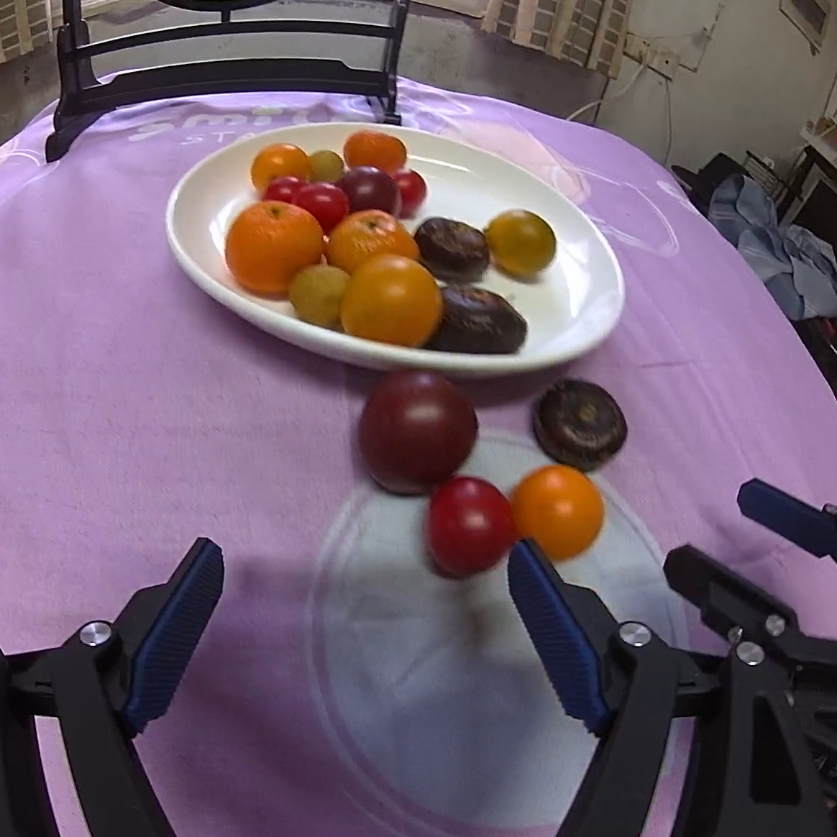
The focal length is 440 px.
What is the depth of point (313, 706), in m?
0.115
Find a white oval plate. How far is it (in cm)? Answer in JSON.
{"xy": [572, 306], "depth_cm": 21.7}
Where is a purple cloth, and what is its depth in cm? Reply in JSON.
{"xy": [29, 413], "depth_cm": 15.1}
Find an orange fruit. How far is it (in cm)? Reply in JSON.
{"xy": [272, 238], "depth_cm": 16.9}
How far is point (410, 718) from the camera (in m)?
0.116
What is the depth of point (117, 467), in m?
0.147
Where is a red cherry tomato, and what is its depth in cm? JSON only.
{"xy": [472, 530], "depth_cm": 12.8}
